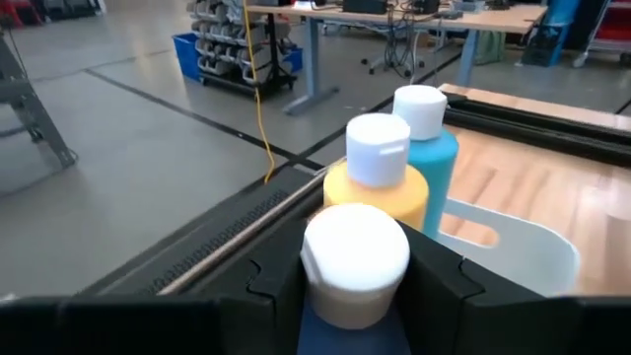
By the rule that equal-sized things look smaller with distance, which of two equal-sized objects at these positions would seem largest, the white cap at (356, 247) or the yellow bottle at (373, 180)?
the white cap
In the OpenGL convention, where the camera looks down the negative z axis, which object has the more negative z value, the white cap at (356, 247) or the blue bottle at (419, 99)?
the blue bottle
Which side of the image, left or right, is farther from the blue bottle at (419, 99)?
left
